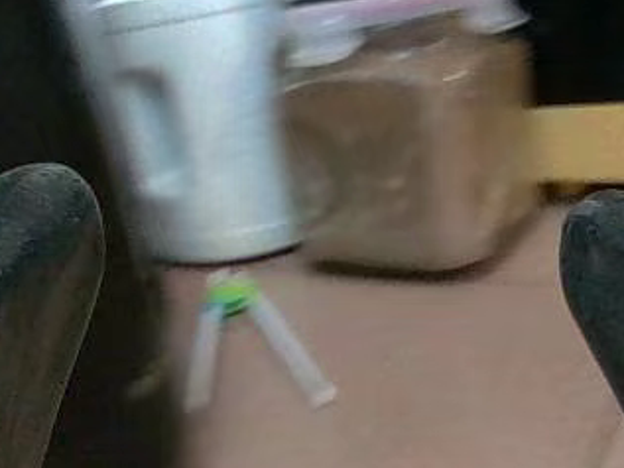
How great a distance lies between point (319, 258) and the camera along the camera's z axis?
0.418 m

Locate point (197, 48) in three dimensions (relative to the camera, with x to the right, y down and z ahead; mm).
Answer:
(-61, -100, 415)

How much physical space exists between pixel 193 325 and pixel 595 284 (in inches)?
11.95

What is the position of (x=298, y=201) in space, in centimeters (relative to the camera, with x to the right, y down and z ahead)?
(-0.8, -1.8, 41.2)

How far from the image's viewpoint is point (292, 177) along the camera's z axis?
1.340 feet

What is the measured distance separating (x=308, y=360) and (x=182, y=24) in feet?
0.634

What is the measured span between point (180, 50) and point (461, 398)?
0.778 feet

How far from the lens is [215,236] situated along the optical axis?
450mm

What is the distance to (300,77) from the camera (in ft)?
1.250

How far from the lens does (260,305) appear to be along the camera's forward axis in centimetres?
39.0

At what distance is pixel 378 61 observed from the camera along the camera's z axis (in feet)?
1.184

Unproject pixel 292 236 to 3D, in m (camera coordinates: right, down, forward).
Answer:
(-0.012, 0.001, 0.448)

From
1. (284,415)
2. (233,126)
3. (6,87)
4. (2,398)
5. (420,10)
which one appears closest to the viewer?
(2,398)

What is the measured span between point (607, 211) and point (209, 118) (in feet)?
1.139

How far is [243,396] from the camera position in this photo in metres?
0.322

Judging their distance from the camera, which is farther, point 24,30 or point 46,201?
point 24,30

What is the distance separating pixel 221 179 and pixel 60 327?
35.1 centimetres

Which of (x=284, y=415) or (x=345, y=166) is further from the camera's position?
(x=345, y=166)

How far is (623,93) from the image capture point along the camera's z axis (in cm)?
40.5

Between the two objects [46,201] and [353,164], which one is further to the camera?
[353,164]

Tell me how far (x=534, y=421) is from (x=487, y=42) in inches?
7.01

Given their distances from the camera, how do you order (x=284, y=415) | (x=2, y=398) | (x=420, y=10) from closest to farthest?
(x=2, y=398), (x=284, y=415), (x=420, y=10)

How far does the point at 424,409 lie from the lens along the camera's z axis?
0.965 feet
